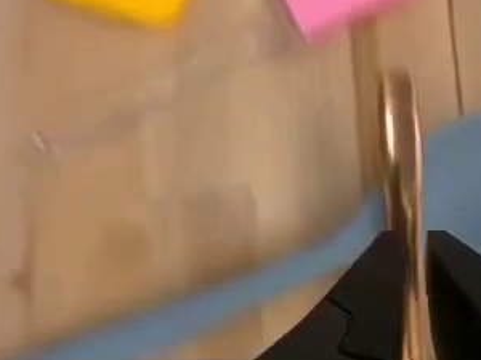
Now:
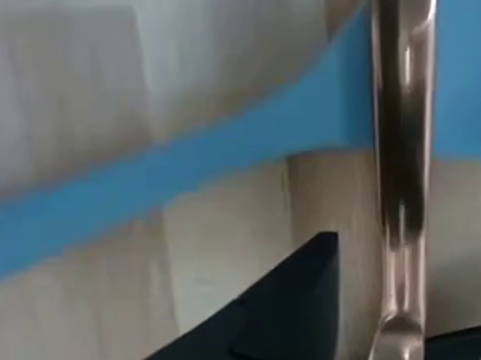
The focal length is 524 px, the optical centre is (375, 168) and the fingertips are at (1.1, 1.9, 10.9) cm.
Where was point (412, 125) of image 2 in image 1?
[413, 247]
